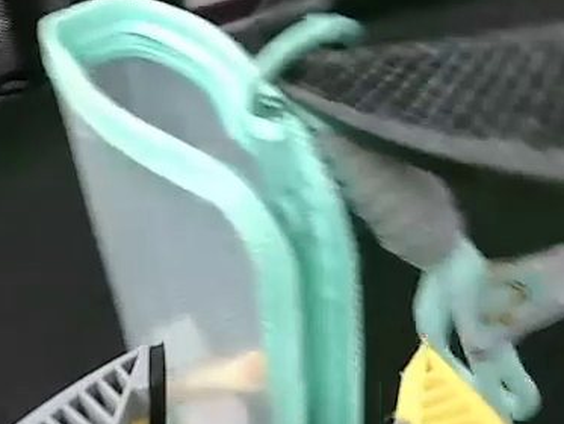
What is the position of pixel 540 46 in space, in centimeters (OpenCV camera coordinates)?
(3.5, -2.2, 10.0)

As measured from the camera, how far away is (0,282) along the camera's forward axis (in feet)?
1.290

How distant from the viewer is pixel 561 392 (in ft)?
1.125

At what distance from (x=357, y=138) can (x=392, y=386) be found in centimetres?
25.1

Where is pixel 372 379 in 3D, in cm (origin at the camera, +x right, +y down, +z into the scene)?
(4.5, 8.3, 34.7)

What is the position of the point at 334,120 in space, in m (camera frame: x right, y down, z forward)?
(0.008, -0.015, 0.115)

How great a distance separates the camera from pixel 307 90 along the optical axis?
0.401ft

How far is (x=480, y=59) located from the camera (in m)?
0.104

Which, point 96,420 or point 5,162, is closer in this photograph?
point 96,420

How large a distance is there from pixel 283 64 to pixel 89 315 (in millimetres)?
285

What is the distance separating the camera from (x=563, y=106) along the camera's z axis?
3.69 inches

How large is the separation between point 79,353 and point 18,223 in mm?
112

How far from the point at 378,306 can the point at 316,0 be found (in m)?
0.268

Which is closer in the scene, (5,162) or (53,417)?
(53,417)

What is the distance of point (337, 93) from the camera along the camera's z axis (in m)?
0.116

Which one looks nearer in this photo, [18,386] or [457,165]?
[457,165]

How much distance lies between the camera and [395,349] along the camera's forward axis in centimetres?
35.8

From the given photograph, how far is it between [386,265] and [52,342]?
0.625 ft

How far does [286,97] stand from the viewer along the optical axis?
125 millimetres

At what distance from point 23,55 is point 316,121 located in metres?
0.623

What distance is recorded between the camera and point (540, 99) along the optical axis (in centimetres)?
9.6
